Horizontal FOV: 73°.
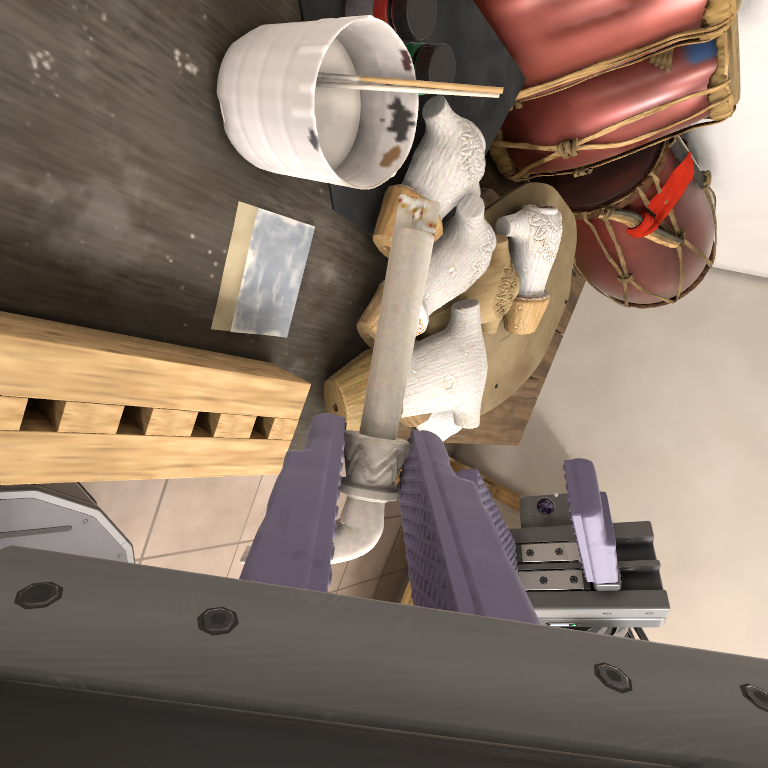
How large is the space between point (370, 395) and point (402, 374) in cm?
1.3

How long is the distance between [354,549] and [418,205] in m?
0.116

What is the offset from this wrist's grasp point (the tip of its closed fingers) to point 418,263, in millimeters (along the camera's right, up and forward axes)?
(15, 64, -13)

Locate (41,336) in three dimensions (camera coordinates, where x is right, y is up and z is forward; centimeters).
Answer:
(-17.5, 2.4, 26.7)

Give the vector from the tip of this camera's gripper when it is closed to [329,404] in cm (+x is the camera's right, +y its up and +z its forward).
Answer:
(-4.8, 0.5, 31.9)

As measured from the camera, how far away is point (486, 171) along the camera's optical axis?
84.2 centimetres

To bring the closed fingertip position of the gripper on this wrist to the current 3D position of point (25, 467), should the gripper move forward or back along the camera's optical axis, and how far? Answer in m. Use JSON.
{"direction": "forward", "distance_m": 0.092}

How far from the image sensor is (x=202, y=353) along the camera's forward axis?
37.7 centimetres

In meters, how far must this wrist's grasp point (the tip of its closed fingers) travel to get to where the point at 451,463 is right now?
2.165

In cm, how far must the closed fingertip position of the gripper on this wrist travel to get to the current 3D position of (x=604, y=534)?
11.0

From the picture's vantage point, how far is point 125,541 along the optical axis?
94.0 cm

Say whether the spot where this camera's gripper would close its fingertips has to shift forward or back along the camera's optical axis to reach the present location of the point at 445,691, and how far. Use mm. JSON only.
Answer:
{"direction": "back", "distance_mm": 125}

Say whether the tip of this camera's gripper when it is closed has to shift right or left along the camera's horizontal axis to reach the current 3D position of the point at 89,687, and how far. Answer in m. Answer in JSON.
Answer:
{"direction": "left", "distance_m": 0.025}

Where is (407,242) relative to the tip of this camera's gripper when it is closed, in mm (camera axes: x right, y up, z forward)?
(12, 71, -14)

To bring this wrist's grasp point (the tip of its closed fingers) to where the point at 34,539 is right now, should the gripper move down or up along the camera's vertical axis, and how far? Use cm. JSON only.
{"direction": "down", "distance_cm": 21.7}

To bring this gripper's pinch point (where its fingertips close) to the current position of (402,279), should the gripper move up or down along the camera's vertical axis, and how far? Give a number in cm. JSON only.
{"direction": "up", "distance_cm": 5.9}

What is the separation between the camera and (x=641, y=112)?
712mm

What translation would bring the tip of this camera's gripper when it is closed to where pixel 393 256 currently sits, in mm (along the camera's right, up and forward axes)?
(7, 67, -12)

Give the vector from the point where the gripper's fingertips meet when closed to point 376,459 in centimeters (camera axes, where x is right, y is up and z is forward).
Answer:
(0.2, 0.0, -1.6)
